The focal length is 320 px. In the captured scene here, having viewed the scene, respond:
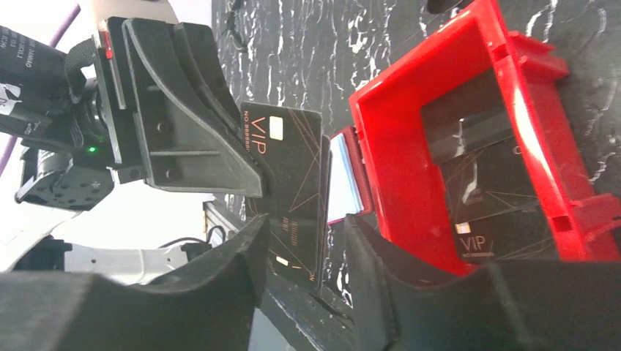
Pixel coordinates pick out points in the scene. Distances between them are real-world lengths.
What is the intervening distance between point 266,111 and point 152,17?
111 millimetres

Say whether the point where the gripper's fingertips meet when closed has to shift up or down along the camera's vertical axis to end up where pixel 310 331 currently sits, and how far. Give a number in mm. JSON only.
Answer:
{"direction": "down", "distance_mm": 218}

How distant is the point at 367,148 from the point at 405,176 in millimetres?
40

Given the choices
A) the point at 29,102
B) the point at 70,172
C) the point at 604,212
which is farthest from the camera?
the point at 70,172

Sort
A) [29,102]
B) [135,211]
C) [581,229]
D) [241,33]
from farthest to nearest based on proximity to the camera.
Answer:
[135,211] → [241,33] → [29,102] → [581,229]

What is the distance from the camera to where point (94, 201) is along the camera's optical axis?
0.294 metres

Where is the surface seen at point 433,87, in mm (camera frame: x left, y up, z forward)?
(-96, 72, 247)

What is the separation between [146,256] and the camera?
544 mm

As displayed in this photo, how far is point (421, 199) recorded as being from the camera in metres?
0.259

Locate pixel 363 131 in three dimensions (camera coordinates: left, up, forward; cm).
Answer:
(-4.1, 3.7, 24.7)

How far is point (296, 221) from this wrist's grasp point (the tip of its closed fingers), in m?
0.015

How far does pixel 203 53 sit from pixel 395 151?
0.158 meters

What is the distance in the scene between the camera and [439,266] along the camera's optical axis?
250 mm

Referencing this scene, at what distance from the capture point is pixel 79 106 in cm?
23.7

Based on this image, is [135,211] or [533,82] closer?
[533,82]

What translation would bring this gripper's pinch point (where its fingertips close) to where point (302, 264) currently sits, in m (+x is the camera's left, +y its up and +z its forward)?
(0.003, -0.027, 0.020)

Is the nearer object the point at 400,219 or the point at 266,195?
the point at 266,195

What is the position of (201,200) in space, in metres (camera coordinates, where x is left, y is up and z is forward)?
(0.328, -0.065, 0.946)

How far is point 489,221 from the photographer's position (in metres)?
0.235

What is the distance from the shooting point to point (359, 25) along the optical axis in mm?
355

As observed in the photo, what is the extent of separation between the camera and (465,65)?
0.722 ft

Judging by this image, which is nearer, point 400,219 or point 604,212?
point 604,212

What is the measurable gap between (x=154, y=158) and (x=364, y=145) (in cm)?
14.7

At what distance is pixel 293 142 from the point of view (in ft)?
0.495

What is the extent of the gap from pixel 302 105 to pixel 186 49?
0.917 feet

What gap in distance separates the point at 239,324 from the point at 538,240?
213 mm

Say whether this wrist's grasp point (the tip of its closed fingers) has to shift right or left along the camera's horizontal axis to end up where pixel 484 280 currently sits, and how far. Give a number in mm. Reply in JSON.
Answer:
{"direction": "right", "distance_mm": 21}
